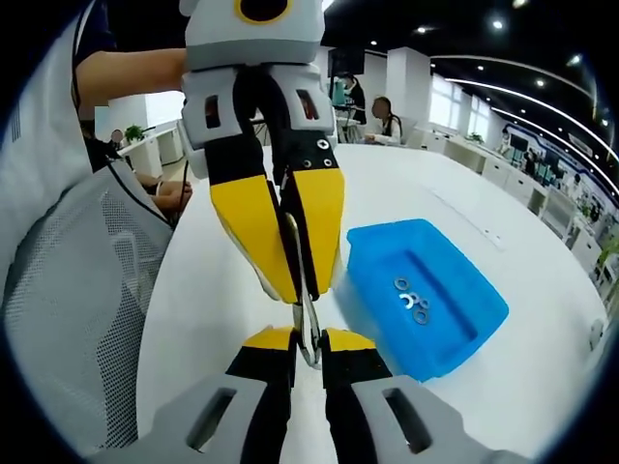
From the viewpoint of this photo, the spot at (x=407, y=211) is 36.6 cm away.
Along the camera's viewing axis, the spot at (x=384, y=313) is 16.4 cm out.
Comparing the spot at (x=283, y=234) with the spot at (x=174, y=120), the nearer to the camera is the spot at (x=283, y=234).
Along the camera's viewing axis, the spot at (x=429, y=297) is 20.2 cm out.
